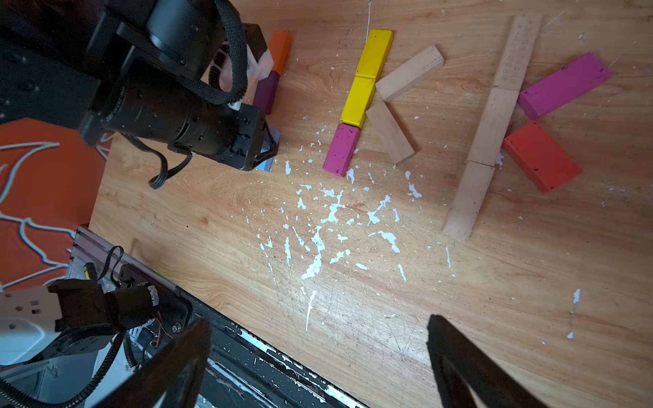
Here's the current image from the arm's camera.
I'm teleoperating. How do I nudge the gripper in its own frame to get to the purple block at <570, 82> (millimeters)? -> right 235 mm, up 83 mm, forward 179 mm
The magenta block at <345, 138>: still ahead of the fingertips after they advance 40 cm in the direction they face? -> no
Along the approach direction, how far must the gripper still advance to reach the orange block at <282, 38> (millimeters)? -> 361 mm
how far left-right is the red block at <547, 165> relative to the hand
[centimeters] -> right 21.2 cm
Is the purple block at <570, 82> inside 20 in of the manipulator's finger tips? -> yes
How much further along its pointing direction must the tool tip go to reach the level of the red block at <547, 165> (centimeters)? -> 14.5 cm
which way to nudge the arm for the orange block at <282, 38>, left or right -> left
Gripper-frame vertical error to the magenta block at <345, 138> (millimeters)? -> up 22 mm
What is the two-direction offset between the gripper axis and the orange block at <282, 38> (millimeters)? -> left 63 mm, up 138 mm
